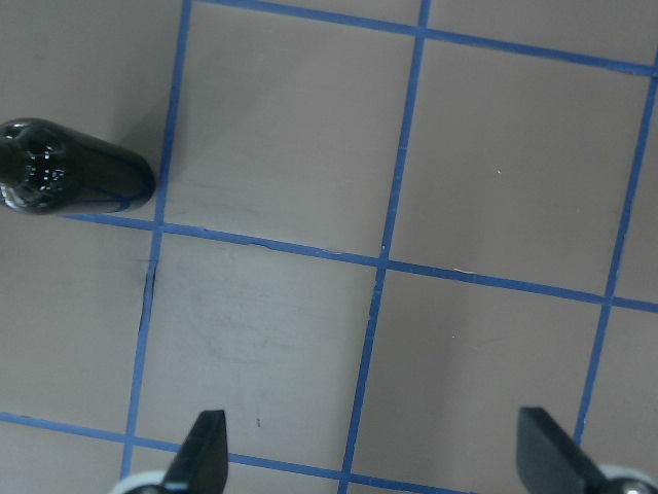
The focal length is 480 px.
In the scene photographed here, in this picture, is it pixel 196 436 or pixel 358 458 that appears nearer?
pixel 196 436

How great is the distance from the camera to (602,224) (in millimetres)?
496

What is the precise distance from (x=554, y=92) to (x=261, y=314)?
0.382 meters

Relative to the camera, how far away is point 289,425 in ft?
1.700

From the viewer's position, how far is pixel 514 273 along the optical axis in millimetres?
501

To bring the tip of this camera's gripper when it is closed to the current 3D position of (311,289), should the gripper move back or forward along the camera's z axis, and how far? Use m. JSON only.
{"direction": "forward", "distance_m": 0.346}

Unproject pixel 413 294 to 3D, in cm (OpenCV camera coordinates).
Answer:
(8.5, 5.2, 50.5)

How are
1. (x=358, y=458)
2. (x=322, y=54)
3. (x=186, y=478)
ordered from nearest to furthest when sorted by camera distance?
(x=186, y=478)
(x=322, y=54)
(x=358, y=458)

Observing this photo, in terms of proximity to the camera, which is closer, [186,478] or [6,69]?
[186,478]

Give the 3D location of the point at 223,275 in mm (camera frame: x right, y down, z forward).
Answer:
(-117, 31, 507)

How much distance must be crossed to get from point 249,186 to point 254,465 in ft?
0.998

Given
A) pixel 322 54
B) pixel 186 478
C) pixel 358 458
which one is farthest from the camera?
pixel 358 458

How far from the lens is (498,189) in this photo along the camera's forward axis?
0.495 meters

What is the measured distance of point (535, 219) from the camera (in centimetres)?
49.6

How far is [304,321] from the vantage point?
0.509 m

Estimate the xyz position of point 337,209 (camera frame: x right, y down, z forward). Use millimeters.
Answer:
(4, -39, 500)

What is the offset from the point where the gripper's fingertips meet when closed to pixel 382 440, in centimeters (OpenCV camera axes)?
(4.2, 15.3, 35.7)

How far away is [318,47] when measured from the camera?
48.7 cm

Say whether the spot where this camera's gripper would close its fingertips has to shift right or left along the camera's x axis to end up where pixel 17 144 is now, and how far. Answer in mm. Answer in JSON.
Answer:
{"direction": "left", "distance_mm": 230}

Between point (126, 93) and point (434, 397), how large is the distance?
457 mm

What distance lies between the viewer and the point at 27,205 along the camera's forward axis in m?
0.339

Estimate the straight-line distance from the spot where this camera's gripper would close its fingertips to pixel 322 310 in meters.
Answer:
0.348

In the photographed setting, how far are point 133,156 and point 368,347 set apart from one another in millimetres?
309

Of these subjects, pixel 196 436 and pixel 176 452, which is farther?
pixel 176 452

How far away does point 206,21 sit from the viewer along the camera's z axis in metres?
0.487

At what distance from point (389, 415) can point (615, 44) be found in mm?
450

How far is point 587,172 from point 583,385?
0.742ft
